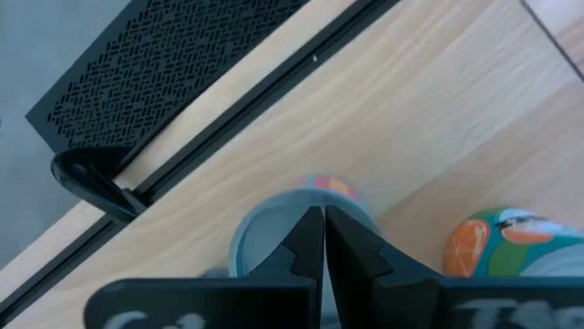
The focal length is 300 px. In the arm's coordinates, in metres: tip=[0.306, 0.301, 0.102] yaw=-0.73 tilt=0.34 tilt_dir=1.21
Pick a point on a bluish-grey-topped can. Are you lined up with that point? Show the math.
Bluish-grey-topped can: at (275, 232)
Where the gripper would land: (326, 197)
Error right in the image ≈ -0.021 m
Error up in the image ≈ -0.009 m
Image right, in the arm's axes = (cos(yaw), sin(yaw)) = (cos(-0.73), sin(-0.73)) = (0.745, -0.667)
Image up, in the arm's axes = (-sin(yaw), cos(yaw)) = (0.667, 0.745)
Move = error right × image right + error up × image up = -0.021 × (0.745, -0.667) + (-0.009) × (0.667, 0.745) = (-0.022, 0.007) m
Goal = tip + move = (0.306, 0.301) + (-0.022, 0.007) = (0.284, 0.308) m
Distance to move = √((-0.022)² + 0.007²) = 0.023 m
Lined up (within 0.02 m)? 0.023 ≥ 0.02, so no
